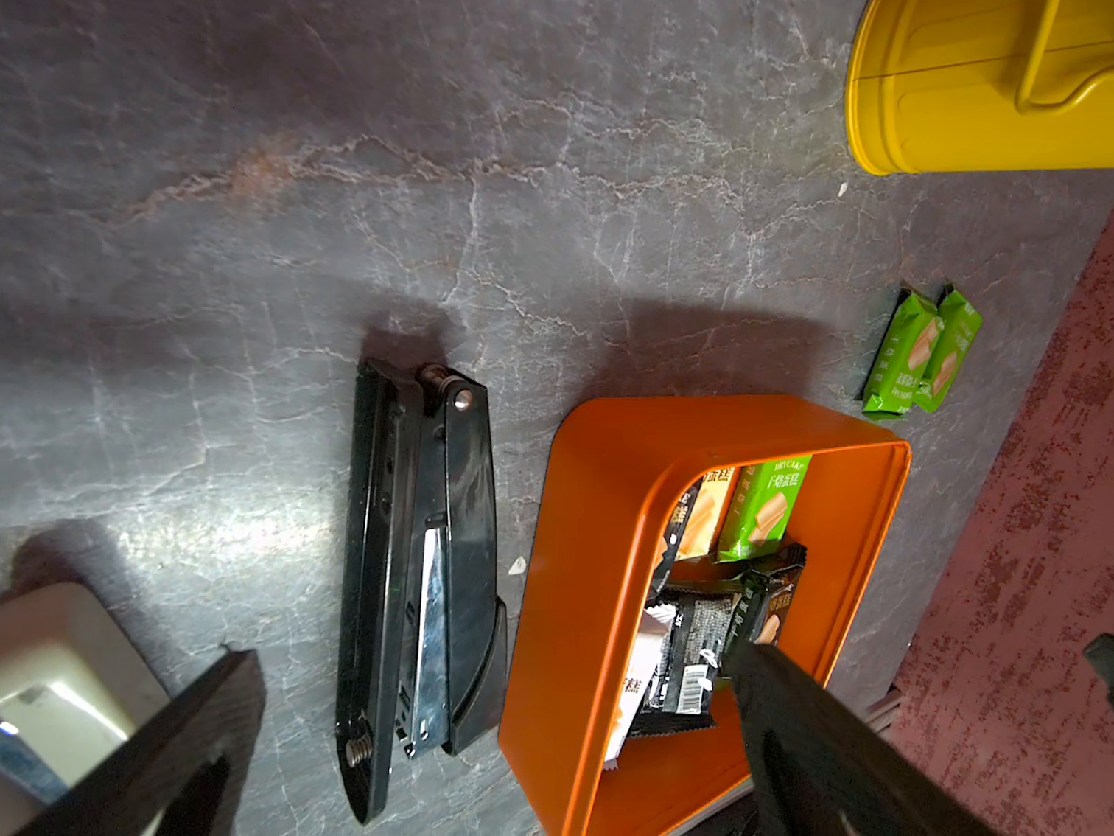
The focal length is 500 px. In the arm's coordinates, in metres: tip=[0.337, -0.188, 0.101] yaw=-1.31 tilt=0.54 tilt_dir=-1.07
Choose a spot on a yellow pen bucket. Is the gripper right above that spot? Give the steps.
Yellow pen bucket: pixel (1032, 60)
Spot straight below the gripper: (399, 517)
Gap right in the image ≈ 0.228 m
Gap up in the image ≈ 0.122 m
Image right, in the arm's axes = (cos(yaw), sin(yaw)) = (cos(-1.31), sin(-1.31)) = (0.258, -0.966)
Image up, in the arm's axes = (-sin(yaw), cos(yaw)) = (0.966, 0.258)
Move = gap right * image right + gap up * image up = 0.228 * (0.258, -0.966) + 0.122 * (0.966, 0.258) = (0.177, -0.189) m
Goal = tip + move = (0.337, -0.188) + (0.177, -0.189) = (0.514, -0.377) m
Distance to move = sqrt(0.177^2 + (-0.189)^2) = 0.259 m
Lined up (within 0.02 m)? 0.259 >= 0.02, so no
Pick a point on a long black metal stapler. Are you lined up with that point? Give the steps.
Long black metal stapler: pixel (424, 671)
Spot straight below the gripper: (399, 517)
Gap right in the image ≈ 0.008 m
Gap up in the image ≈ -0.067 m
Image right, in the arm's axes = (cos(yaw), sin(yaw)) = (cos(-1.31), sin(-1.31)) = (0.258, -0.966)
Image up, in the arm's axes = (-sin(yaw), cos(yaw)) = (0.966, 0.258)
Move = gap right * image right + gap up * image up = 0.008 * (0.258, -0.966) + (-0.067) * (0.966, 0.258) = (-0.063, -0.025) m
Goal = tip + move = (0.337, -0.188) + (-0.063, -0.025) = (0.274, -0.213) m
Distance to move = sqrt((-0.063)^2 + (-0.025)^2) = 0.068 m
Lined up (within 0.02 m)? 0.068 >= 0.02, so no
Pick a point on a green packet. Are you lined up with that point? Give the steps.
Green packet: pixel (958, 315)
Spot straight below the gripper: (399, 517)
Gap right in the image ≈ 0.402 m
Gap up in the image ≈ 0.010 m
Image right, in the arm's axes = (cos(yaw), sin(yaw)) = (cos(-1.31), sin(-1.31)) = (0.258, -0.966)
Image up, in the arm's axes = (-sin(yaw), cos(yaw)) = (0.966, 0.258)
Move = gap right * image right + gap up * image up = 0.402 * (0.258, -0.966) + 0.010 * (0.966, 0.258) = (0.113, -0.386) m
Goal = tip + move = (0.337, -0.188) + (0.113, -0.386) = (0.450, -0.574) m
Distance to move = sqrt(0.113^2 + (-0.386)^2) = 0.402 m
Lined up (within 0.02 m)? 0.402 >= 0.02, so no
